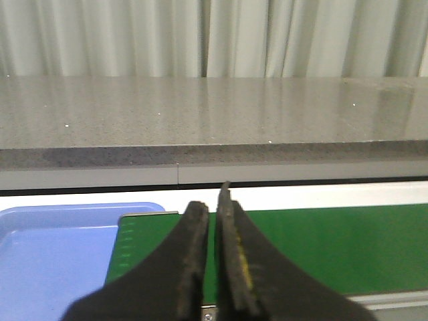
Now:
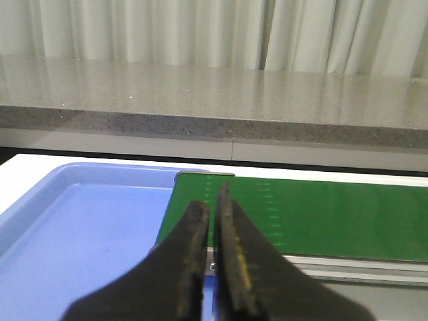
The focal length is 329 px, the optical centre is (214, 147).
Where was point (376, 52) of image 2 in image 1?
[310, 55]
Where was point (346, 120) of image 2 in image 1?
[282, 138]
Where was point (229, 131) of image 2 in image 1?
[173, 157]
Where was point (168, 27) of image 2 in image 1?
[104, 37]
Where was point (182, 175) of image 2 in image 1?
[126, 218]
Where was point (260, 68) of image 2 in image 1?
[202, 75]
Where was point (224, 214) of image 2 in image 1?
on the gripper
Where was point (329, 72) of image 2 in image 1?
[268, 76]
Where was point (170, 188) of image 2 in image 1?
[115, 228]
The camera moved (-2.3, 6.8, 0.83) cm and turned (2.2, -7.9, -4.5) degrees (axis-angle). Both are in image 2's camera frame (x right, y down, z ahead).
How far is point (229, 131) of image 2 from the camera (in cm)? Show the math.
Match in image 1: (173, 157)
Lens distortion: small
Corrected for the turn = (173, 157) rotated by (-2.2, 7.9, 4.5) degrees = (217, 168)
Shift in y = 168 − 131 = 37 px
Pixels from centre = 168 − 147 = 21 px
Depth = (focal length × move down − pixels from centre × move ahead) / shift = (329 × 6.8 − 21 × 0.83) / 37 = (2237.2 − 17.43) / 37 = 2219.77 / 37 = 60.0 cm
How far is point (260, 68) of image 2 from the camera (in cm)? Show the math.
Match in image 1: (202, 75)
Lens distortion: small
Corrected for the turn = (202, 75) rotated by (-2.2, 7.9, 4.5) degrees = (253, 89)
Shift in y = 89 − 68 = 21 px
Pixels from centre = 89 − 147 = -58 px
Depth = (focal length × move down − pixels from centre × move ahead) / shift = (329 × 6.8 − (-58) × 0.83) / 21 = (2237.2 − (-48.14)) / 21 = 2285.34 / 21 = 108.8 cm
